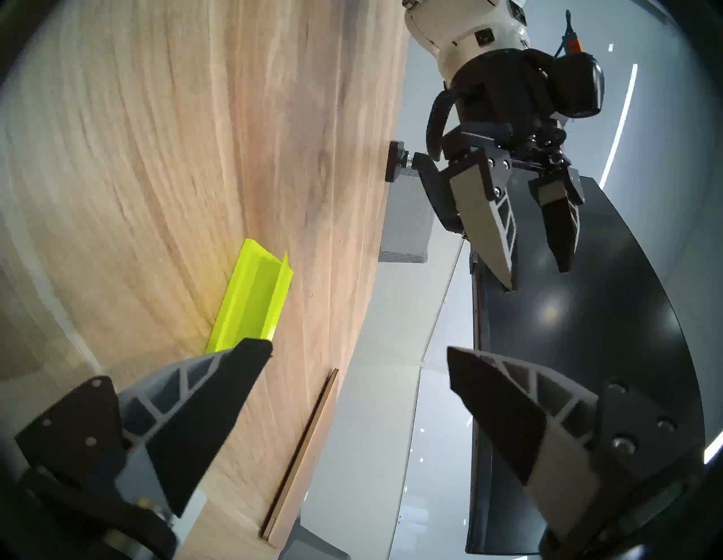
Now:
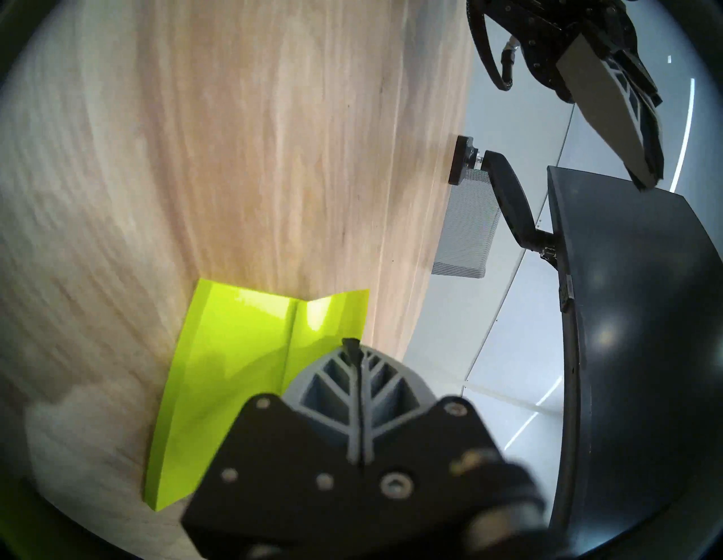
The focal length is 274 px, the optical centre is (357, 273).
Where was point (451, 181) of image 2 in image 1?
[387, 179]
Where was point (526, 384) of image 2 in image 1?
hidden
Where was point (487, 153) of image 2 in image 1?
[416, 154]
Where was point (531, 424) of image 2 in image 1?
hidden
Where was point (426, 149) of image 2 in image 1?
[359, 159]
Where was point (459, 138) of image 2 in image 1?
[391, 143]
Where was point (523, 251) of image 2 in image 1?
[463, 237]
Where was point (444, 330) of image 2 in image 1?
[398, 316]
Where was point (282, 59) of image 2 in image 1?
[276, 135]
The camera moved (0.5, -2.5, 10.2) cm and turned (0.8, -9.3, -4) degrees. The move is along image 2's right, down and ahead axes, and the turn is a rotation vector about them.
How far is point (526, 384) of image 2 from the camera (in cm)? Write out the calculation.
In image 1: hidden, so can't triangulate
Estimated depth ≈ 240.0 cm
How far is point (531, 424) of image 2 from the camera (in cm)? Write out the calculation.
In image 1: hidden, so can't triangulate
Estimated depth ≈ 244.4 cm
